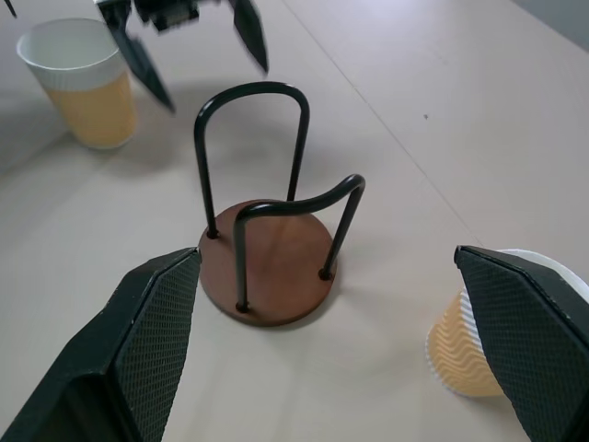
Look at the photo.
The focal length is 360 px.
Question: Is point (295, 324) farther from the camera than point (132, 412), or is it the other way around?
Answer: point (295, 324)

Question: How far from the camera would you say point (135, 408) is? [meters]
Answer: 0.062 m

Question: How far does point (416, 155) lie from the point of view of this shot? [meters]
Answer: 0.368 m

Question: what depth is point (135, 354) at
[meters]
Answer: 0.063 m

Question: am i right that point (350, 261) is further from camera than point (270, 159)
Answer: no

